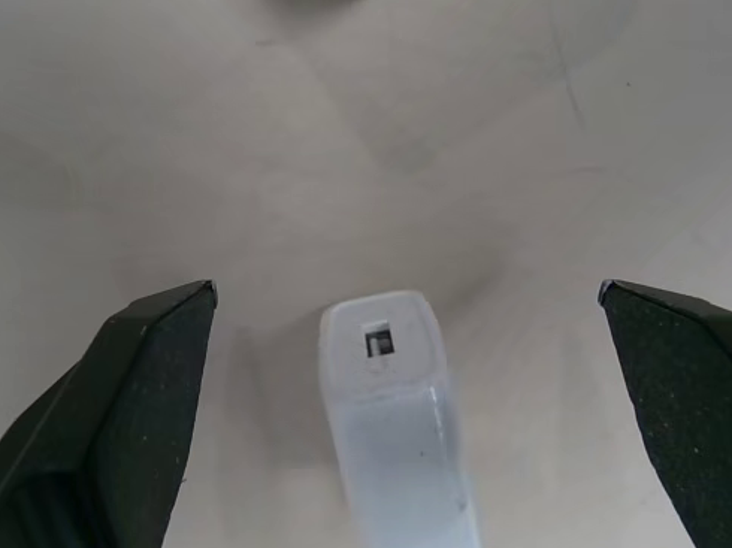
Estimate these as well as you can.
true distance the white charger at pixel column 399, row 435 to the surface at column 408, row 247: 0.040 m
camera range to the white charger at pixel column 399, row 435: 0.091 m
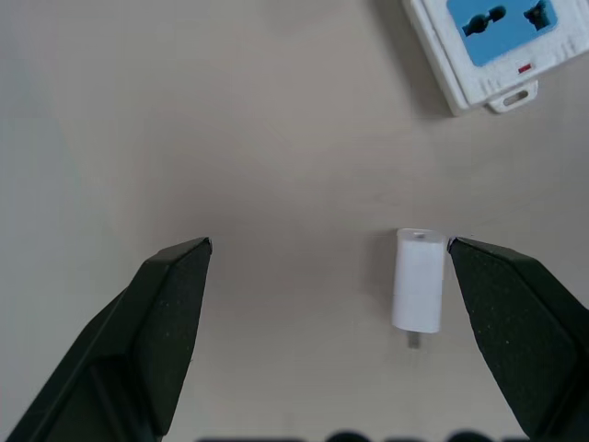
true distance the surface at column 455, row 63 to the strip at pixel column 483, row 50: 0.011 m
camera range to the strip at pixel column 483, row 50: 0.144 m
